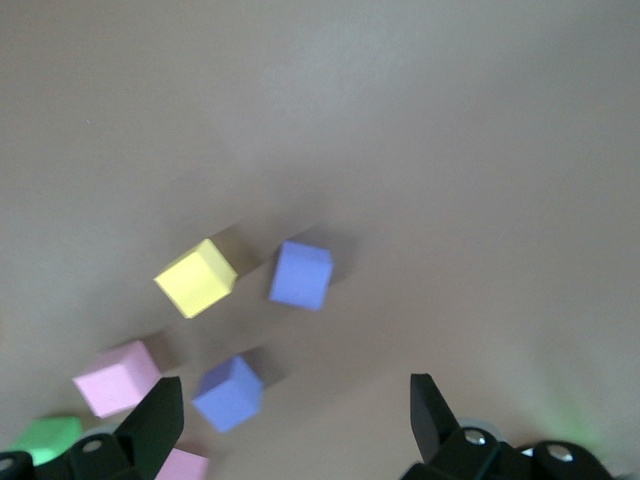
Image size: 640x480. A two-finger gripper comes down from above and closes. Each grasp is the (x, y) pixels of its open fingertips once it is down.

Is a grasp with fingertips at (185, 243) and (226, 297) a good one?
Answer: Yes

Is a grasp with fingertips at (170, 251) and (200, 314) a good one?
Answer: Yes

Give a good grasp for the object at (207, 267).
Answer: [[173, 249], [218, 305]]

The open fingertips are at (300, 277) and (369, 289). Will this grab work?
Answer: No

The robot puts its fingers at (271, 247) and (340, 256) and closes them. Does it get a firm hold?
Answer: Yes

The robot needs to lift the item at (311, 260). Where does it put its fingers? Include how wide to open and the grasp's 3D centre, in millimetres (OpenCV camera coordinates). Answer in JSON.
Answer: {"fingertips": [[268, 266], [332, 280]], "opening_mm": 81, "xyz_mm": [-27, 40, 483]}

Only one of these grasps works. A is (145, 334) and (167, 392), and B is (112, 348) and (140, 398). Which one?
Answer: B

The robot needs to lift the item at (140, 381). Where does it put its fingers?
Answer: [[102, 349], [133, 403]]

